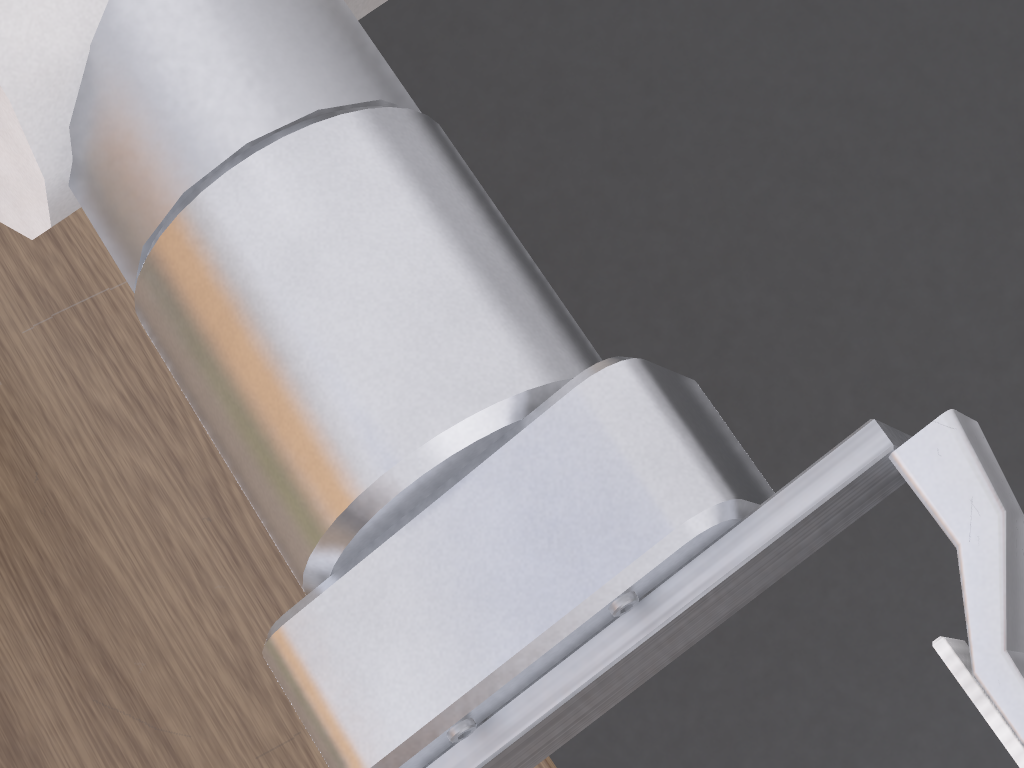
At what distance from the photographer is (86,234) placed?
0.792m

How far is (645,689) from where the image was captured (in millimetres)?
1422

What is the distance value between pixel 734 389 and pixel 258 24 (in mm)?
1146

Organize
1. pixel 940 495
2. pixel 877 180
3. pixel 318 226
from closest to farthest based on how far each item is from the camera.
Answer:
pixel 940 495, pixel 318 226, pixel 877 180

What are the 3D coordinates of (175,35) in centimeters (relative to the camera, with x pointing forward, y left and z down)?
(40.9, 5.7, -5.9)

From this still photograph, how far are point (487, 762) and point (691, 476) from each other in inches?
2.31

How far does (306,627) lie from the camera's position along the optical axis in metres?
0.391

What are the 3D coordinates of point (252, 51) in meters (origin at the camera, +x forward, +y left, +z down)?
(0.408, 0.044, -0.057)

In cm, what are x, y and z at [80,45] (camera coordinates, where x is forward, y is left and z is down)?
(41.3, 7.4, -5.8)

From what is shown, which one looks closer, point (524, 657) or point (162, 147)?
point (524, 657)

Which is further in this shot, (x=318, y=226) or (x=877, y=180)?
(x=877, y=180)

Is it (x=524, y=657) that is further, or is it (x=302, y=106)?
(x=302, y=106)

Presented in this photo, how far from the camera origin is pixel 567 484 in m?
0.375

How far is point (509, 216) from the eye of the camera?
1627mm

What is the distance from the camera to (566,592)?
373 mm

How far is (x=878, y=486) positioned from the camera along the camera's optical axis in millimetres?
379

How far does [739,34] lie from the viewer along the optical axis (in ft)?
5.615

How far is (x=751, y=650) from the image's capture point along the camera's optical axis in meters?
1.433

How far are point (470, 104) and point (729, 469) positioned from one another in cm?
132.2

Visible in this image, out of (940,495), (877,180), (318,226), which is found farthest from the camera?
(877,180)

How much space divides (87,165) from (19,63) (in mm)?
21

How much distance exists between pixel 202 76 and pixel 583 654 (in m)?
0.117

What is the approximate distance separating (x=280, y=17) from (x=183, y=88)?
22 millimetres
